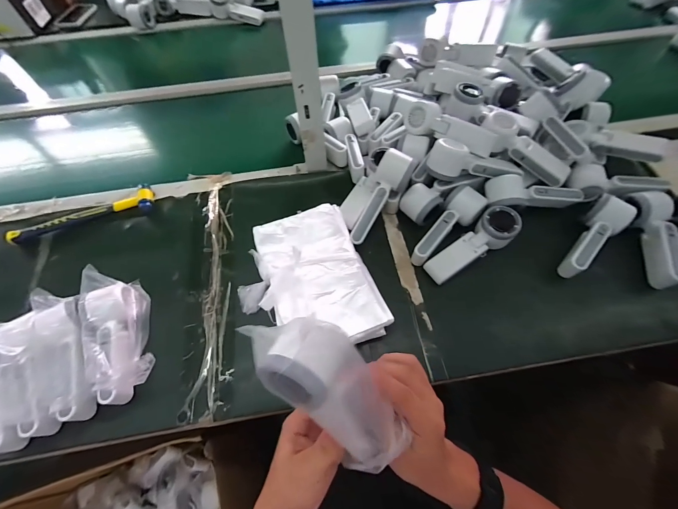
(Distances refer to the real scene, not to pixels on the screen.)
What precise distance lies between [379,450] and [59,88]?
1.51 m

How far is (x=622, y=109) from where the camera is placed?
85.3 centimetres

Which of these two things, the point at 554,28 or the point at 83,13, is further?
the point at 554,28

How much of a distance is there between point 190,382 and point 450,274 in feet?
1.36

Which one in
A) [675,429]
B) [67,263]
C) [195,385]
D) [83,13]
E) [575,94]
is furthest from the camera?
[83,13]

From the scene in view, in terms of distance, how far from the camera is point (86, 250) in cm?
51.9

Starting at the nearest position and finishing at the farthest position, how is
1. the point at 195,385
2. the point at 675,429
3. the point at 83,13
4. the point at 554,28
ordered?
the point at 195,385 → the point at 675,429 → the point at 83,13 → the point at 554,28

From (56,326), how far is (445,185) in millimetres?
615

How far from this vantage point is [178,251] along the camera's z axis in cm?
52.6

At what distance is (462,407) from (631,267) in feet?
1.63

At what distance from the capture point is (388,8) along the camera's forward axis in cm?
98.5

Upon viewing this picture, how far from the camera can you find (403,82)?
69.0 centimetres

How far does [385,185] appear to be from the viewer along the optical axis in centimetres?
48.9

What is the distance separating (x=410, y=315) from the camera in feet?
1.51

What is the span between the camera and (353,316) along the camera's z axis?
1.342ft

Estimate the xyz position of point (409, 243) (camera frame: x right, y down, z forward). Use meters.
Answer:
(0.122, -0.020, 0.516)

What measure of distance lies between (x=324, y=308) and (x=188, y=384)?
0.22 m

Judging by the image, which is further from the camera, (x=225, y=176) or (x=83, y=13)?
(x=83, y=13)

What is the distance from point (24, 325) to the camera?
0.41m

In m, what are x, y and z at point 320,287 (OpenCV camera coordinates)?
(-0.027, 0.047, 0.433)

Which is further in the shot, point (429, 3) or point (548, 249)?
point (429, 3)

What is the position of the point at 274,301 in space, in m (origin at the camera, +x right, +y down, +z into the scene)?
(-0.088, 0.065, 0.412)

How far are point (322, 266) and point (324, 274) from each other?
14mm
